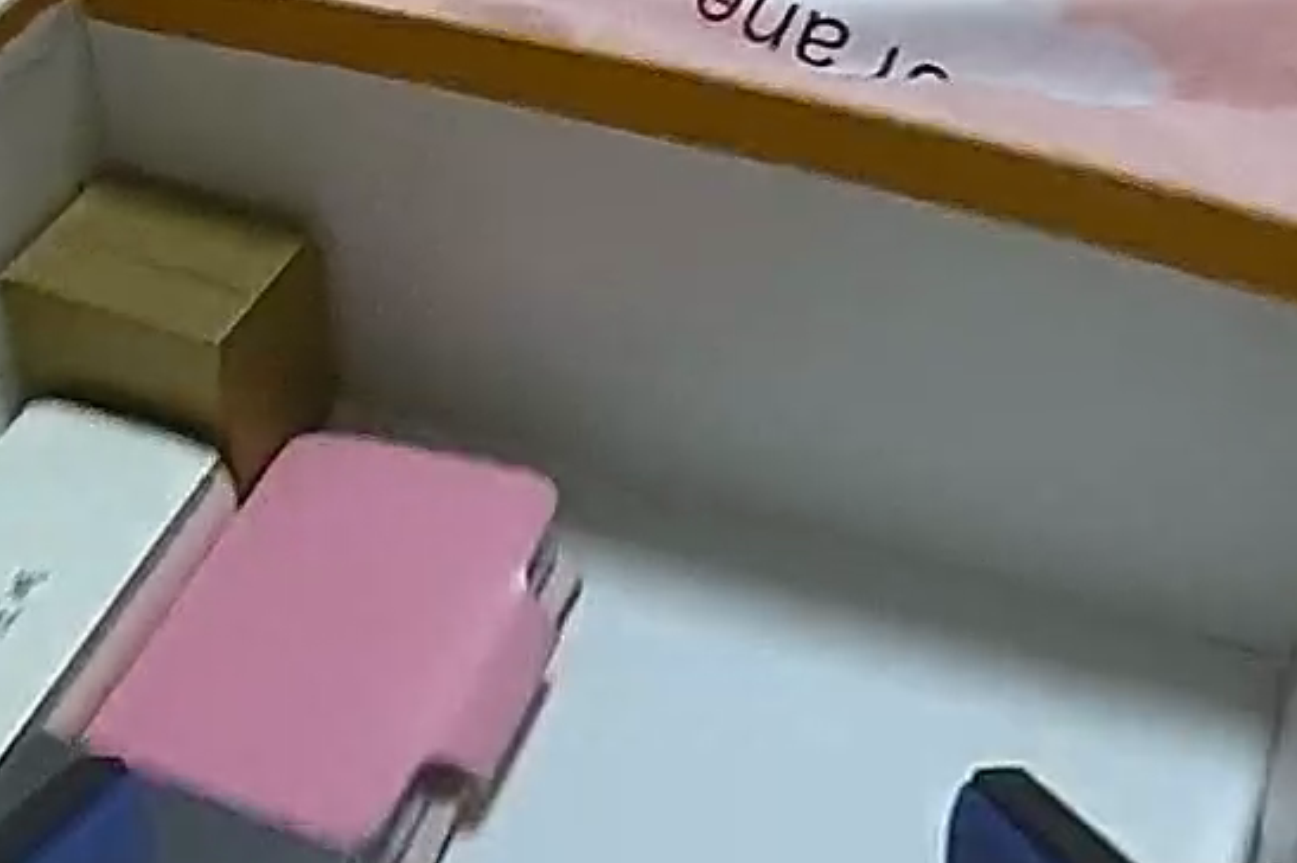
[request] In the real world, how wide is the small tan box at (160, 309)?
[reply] Best guess: 5.3cm.
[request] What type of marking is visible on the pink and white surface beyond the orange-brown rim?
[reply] Dark printed lettering
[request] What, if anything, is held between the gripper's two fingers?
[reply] Nothing is gripped between them
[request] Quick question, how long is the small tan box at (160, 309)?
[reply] Looks like 8.0cm.
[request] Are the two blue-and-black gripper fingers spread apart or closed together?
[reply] Spread apart
